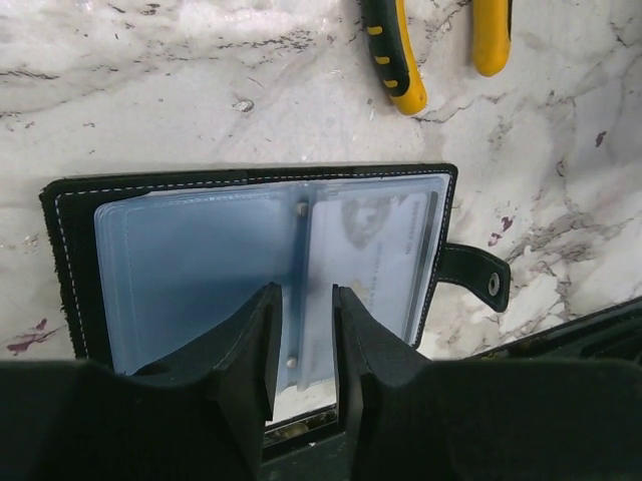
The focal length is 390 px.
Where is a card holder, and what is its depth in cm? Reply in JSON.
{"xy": [158, 253], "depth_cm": 12.5}
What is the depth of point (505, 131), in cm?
18.9
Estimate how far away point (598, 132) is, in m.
0.225
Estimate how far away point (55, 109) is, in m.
0.106
